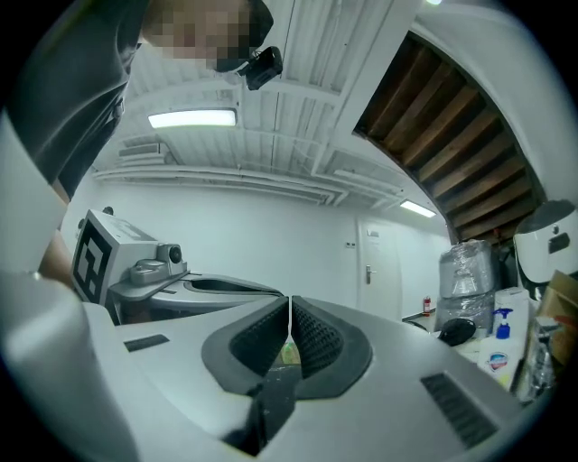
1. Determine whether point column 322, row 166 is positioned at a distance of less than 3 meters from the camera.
yes
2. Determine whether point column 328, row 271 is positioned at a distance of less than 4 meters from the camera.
yes
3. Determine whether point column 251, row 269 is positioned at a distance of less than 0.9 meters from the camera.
no
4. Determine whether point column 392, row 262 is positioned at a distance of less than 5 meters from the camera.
yes
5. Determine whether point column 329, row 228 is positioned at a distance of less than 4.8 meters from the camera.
yes
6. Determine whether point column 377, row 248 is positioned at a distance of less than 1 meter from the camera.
no
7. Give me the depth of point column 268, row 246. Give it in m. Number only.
2.04
